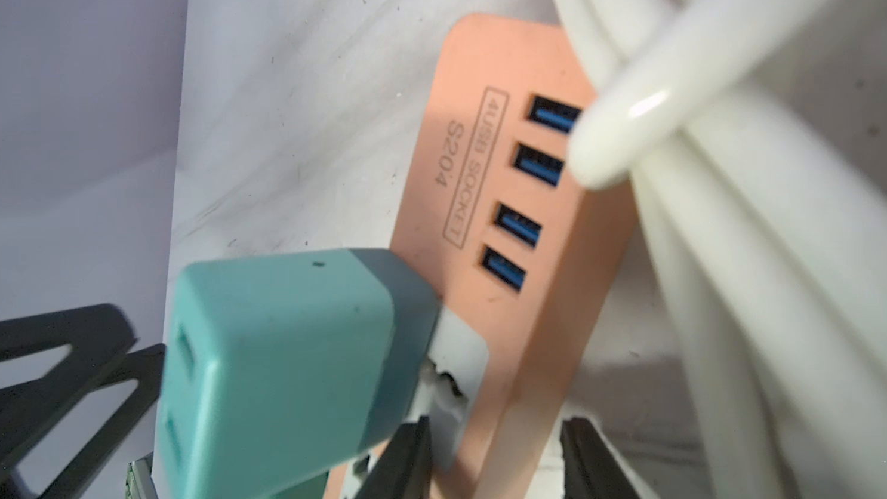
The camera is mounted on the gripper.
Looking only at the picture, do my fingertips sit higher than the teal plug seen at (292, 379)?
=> No.
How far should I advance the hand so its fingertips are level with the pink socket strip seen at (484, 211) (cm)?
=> About 1.6 cm.
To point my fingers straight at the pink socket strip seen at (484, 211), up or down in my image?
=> Up.
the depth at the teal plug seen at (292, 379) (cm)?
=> About 7.0 cm.
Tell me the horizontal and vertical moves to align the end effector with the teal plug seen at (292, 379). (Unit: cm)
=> Left: 3.6 cm, up: 3.2 cm.
